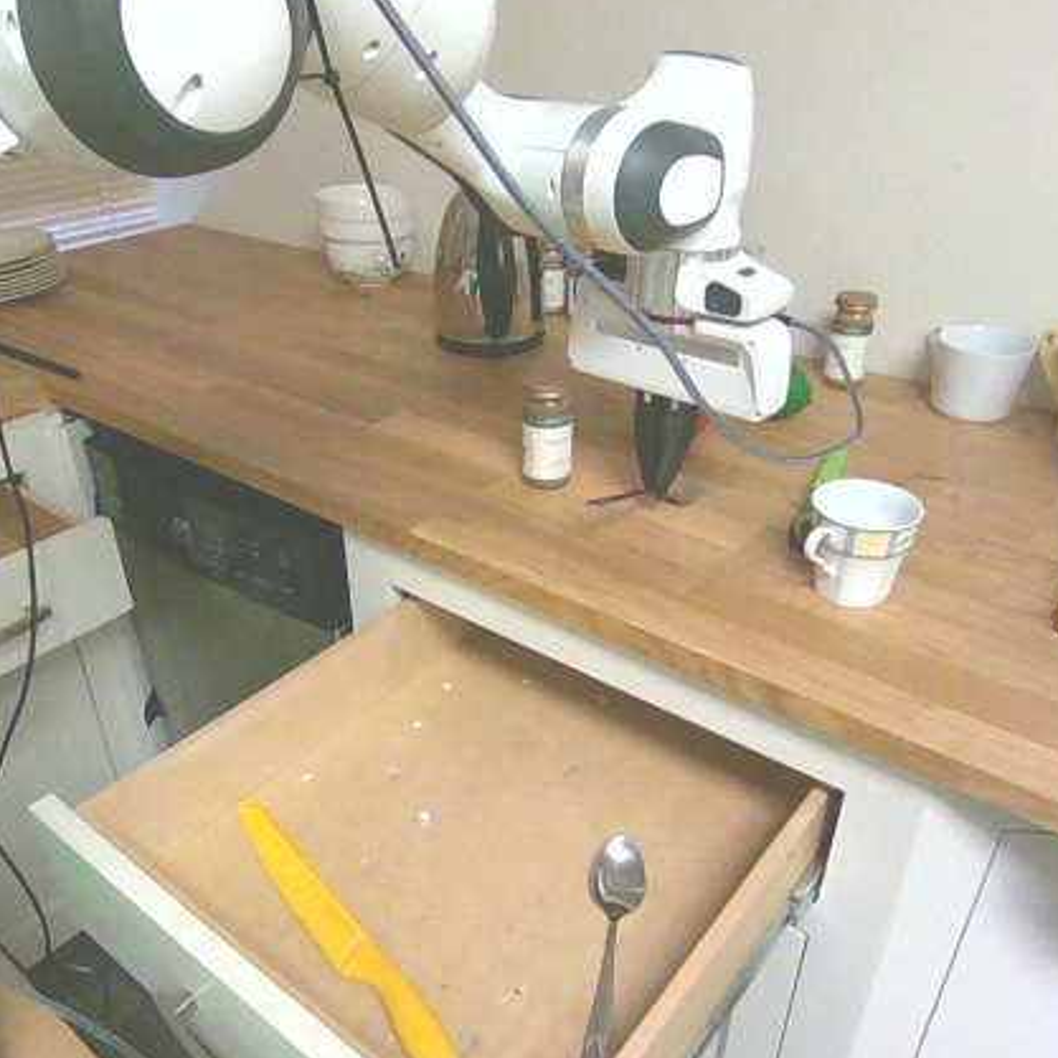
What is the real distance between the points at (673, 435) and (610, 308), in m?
0.119
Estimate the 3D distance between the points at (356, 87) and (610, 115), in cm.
23.4
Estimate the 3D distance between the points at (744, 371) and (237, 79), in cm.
50.0
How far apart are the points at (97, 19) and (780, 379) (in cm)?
56.2
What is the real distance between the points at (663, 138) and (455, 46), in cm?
20.4
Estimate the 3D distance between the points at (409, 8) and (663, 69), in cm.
28.8
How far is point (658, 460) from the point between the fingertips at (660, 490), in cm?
3.5
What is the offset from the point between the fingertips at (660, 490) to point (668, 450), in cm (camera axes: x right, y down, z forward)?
0.0, -3.2, -3.6
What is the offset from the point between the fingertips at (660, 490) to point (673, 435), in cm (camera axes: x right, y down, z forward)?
0.2, -4.3, -4.6
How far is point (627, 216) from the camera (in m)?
0.653
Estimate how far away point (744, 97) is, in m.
0.696
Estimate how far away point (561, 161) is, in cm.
66.8
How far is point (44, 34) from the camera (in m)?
0.331
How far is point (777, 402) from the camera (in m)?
0.764
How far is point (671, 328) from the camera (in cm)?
77.8
